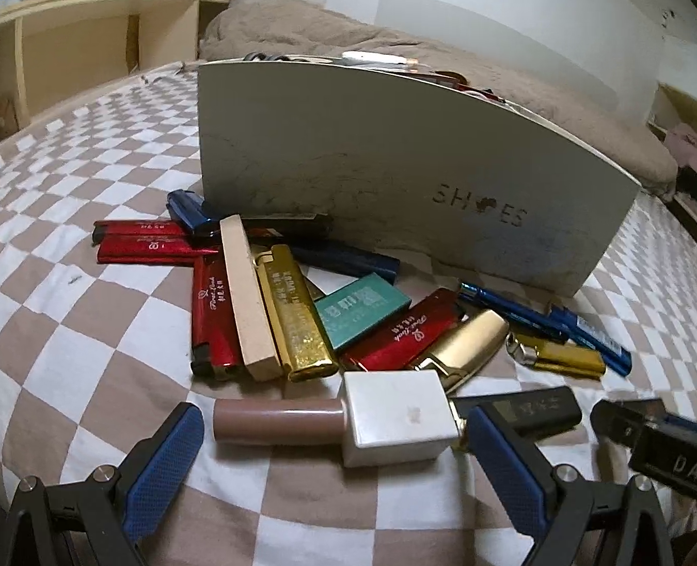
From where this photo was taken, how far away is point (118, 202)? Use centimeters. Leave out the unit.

19.4

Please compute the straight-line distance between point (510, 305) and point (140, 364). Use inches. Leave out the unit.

7.6

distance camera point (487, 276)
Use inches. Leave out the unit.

8.2

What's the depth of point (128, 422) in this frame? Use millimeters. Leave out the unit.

87

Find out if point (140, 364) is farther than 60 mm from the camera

Yes.

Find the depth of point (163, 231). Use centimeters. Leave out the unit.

16.8

